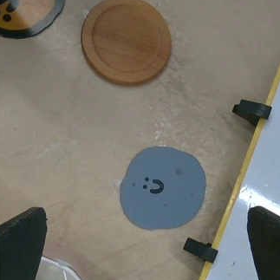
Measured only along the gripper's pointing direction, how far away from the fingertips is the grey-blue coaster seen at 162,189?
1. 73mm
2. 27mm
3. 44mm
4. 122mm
4. 122mm
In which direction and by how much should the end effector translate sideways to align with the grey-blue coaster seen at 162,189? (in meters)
right by 0.015m
